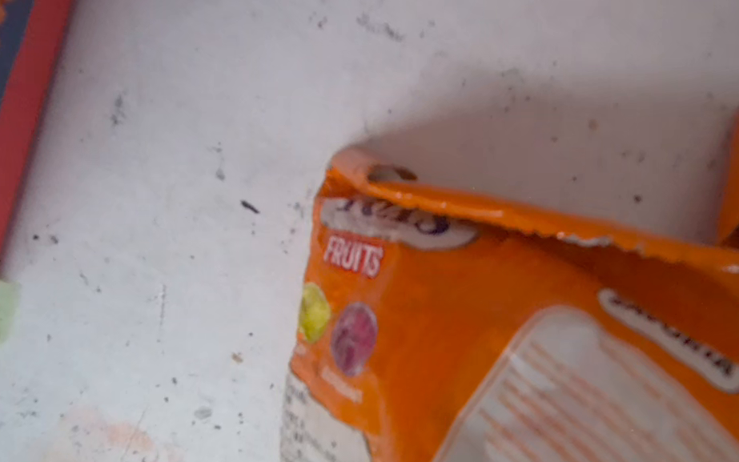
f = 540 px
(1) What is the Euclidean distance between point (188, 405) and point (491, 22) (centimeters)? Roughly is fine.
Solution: Around 11 centimeters, point to point.
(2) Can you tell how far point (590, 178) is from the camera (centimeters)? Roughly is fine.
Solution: About 12 centimeters from the camera.
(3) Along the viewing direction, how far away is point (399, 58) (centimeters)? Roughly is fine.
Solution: Depth: 13 centimeters.
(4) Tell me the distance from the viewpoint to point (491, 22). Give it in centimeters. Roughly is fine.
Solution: Close to 12 centimeters.
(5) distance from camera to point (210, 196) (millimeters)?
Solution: I'd estimate 138 millimeters.
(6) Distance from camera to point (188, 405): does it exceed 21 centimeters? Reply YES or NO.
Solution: NO.
